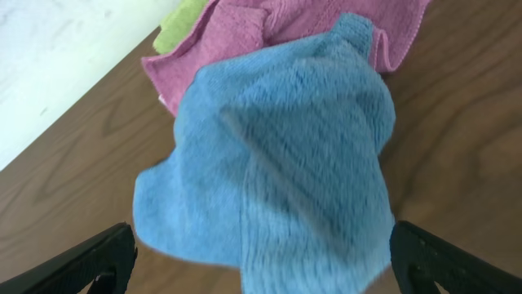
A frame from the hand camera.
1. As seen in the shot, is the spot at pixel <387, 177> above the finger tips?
Yes
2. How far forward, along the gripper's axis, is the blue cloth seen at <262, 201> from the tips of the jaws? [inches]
2.3 in
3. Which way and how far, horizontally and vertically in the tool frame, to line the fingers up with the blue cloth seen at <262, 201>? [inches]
0.1 in right, then 0.9 in down
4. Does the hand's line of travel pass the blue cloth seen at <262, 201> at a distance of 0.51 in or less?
No
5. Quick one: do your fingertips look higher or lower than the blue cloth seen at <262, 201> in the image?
Lower
